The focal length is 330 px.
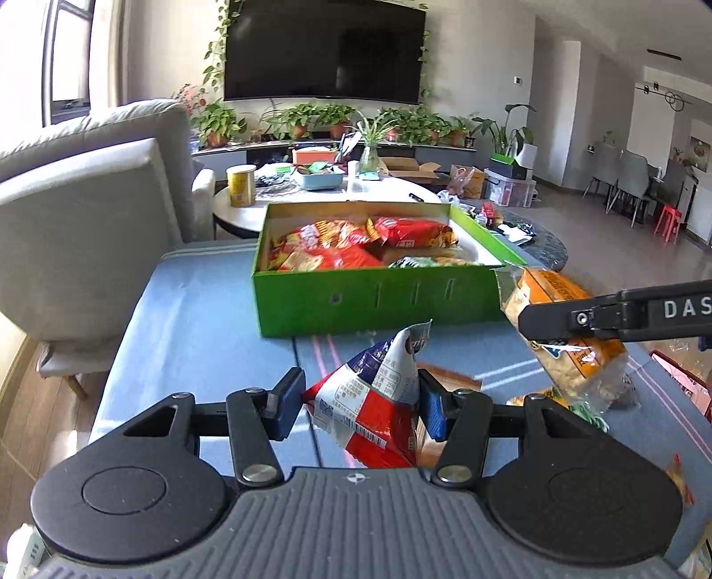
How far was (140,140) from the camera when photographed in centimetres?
42.9

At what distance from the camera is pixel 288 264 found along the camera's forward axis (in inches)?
12.77

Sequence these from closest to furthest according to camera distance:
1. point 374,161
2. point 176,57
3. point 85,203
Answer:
1. point 85,203
2. point 374,161
3. point 176,57

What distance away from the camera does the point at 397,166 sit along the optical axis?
2.425m

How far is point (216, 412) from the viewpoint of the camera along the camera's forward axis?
0.091 meters

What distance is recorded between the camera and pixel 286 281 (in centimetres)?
27.8

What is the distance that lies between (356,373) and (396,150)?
271.5cm

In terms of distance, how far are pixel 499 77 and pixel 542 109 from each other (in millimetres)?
1147

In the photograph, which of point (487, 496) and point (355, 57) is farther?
point (355, 57)

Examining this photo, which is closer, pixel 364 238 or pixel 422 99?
pixel 364 238

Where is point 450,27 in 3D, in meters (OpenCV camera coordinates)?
(0.853, -2.445, 2.190)

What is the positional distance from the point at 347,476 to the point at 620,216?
189.21 inches

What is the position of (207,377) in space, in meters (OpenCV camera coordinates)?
(-0.126, 0.067, 0.258)

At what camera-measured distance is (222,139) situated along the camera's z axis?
2035 millimetres

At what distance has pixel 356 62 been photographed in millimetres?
2149

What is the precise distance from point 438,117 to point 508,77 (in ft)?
3.752

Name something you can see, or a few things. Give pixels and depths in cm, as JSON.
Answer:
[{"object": "grey armchair", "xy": [89, 231], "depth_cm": 41.1}, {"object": "blue striped tablecloth", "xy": [200, 320], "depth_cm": 32.0}, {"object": "green box", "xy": [378, 298], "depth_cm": 30.4}]

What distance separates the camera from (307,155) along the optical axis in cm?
122.9
